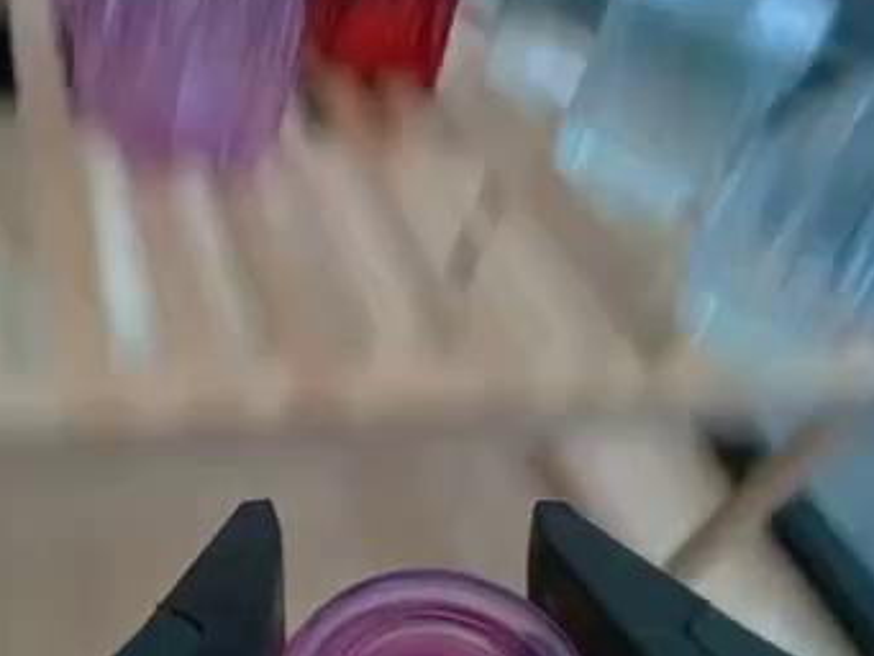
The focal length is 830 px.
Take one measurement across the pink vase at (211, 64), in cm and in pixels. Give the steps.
Actual span ≈ 7.4 cm
Opposite edges: (67, 64), (296, 64)
Span in the image = 296 − 67 = 229 px
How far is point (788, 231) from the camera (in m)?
0.25
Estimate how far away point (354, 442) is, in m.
0.22
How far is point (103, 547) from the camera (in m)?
0.35
